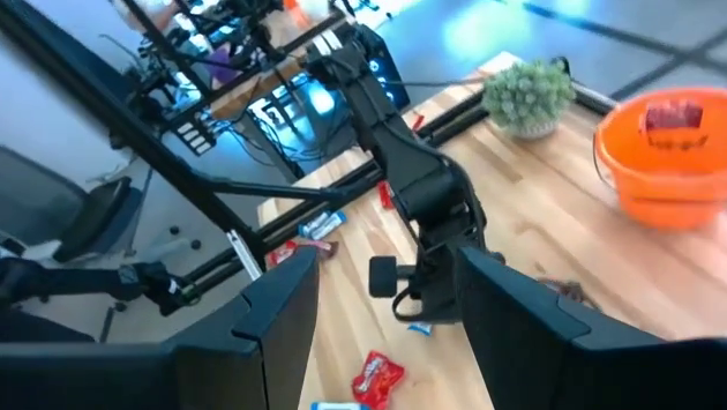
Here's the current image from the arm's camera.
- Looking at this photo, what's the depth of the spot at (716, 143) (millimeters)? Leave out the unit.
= 489
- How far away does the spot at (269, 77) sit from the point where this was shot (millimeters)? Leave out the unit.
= 1635
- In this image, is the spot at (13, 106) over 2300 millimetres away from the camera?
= yes
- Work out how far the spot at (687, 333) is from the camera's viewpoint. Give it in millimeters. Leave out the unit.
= 432
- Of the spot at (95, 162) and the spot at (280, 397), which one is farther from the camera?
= spot at (95, 162)
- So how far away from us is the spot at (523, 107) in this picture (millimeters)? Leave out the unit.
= 653
